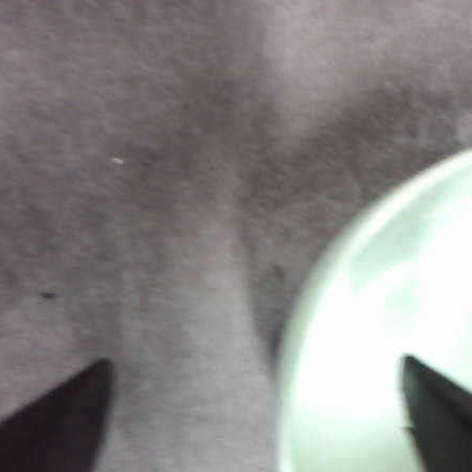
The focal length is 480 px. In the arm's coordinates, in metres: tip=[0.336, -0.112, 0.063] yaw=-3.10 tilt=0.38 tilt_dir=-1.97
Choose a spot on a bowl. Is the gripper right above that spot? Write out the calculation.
Bowl: at (461, 307)
Spot straight below the gripper: (261, 370)
Error right in the image ≈ 0.080 m
Error up in the image ≈ 0.009 m
Image right, in the arm's axes = (cos(yaw), sin(yaw)) = (cos(-3.10), sin(-3.10)) = (-0.999, -0.042)
Image up, in the arm's axes = (-sin(yaw), cos(yaw)) = (0.042, -0.999)
Move = error right × image right + error up × image up = 0.080 × (-0.999, -0.042) + 0.009 × (0.042, -0.999) = (-0.080, -0.012) m
New position = tip + move = (0.336, -0.112) + (-0.080, -0.012) = (0.256, -0.124) m
Length of the move = √((-0.080)² + (-0.012)²) = 0.081 m
Lined up (within 0.02 m)? 0.081 ≥ 0.02, so no
